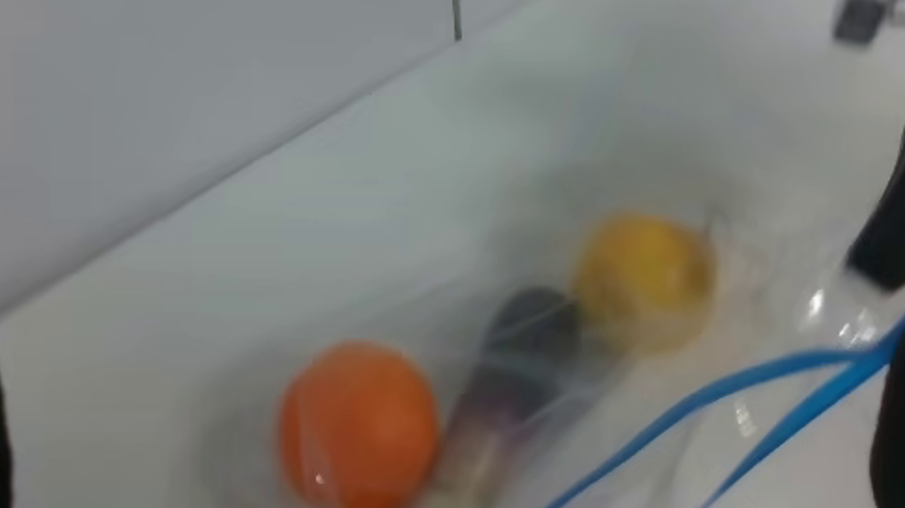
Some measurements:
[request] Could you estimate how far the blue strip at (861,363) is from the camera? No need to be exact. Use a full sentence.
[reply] The image puts the blue strip at (861,363) at a depth of 0.57 meters.
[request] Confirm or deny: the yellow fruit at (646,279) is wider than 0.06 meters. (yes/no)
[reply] yes
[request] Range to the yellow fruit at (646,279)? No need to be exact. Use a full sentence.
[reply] From where the picture was taken, the yellow fruit at (646,279) is about 0.61 meters away.
